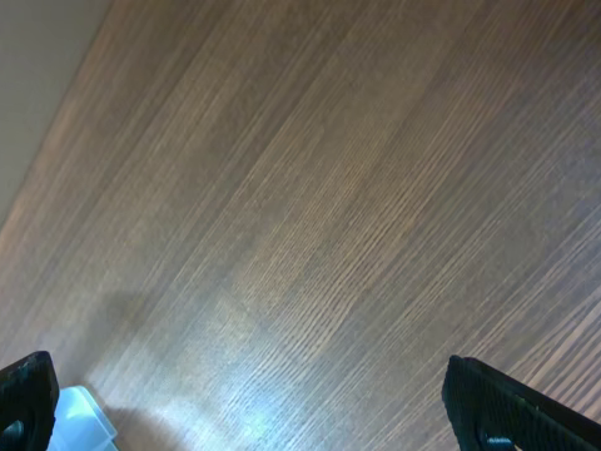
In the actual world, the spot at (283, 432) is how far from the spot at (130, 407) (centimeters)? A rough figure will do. roughly 16 cm
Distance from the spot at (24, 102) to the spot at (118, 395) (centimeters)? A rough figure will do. 32 cm or so.
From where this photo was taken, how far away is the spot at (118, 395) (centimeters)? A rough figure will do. Roughly 39 cm.
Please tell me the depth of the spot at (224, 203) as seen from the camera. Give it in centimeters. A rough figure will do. Close to 37 cm.
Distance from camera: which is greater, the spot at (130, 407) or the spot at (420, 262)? The more distant is the spot at (130, 407).
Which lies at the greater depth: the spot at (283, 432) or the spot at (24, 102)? The spot at (24, 102) is farther.
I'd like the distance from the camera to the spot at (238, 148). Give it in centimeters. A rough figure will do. It's roughly 37 cm from the lens.
